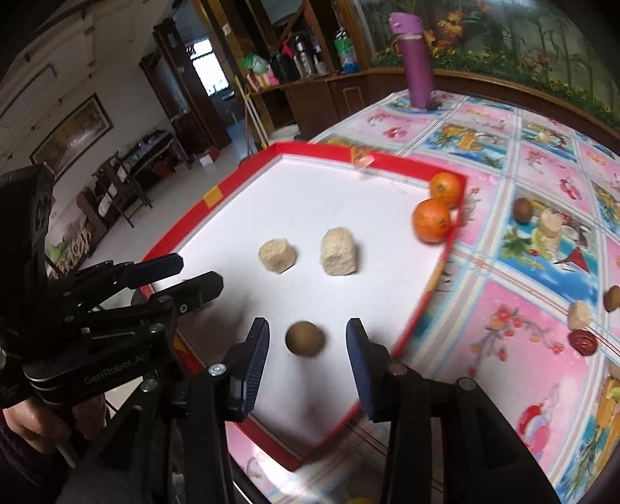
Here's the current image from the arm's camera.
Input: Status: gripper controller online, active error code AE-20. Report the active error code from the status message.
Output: AE-20
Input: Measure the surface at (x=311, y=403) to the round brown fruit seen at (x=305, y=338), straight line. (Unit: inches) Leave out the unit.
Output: 1.6
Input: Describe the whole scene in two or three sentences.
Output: Black gripper jaws reach over a white surface with a red border, which holds two pale chunks, a brown ball and two orange fruits. It rests on a table with a colorful patterned cover, where a purple bottle and some small brown and pale items also sit. Behind it is a room with a framed picture on the wall, a wooden chair and a bright window.
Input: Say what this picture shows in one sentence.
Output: A black gripper is held over a red-edged white board on a table, with a few small food-like items on and around it.
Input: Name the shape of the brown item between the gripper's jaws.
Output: Round, like a ball
